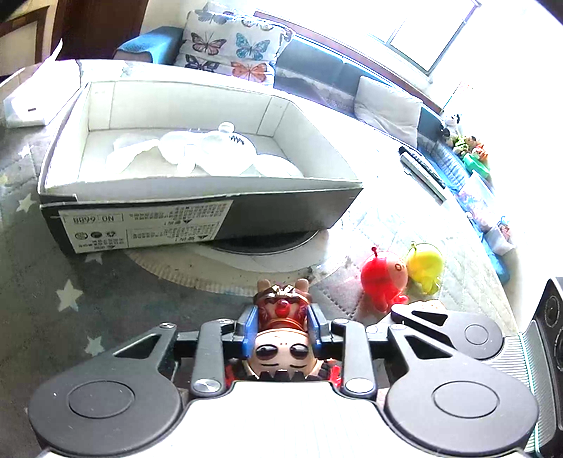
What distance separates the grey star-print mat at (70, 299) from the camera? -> roughly 14.0 cm
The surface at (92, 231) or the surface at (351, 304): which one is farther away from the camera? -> the surface at (351, 304)
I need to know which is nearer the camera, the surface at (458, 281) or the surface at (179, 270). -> the surface at (179, 270)
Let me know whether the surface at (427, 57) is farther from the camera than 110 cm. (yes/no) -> yes
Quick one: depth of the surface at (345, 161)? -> roughly 26.9 cm
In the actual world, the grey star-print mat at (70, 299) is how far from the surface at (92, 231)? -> roughly 5.6 cm
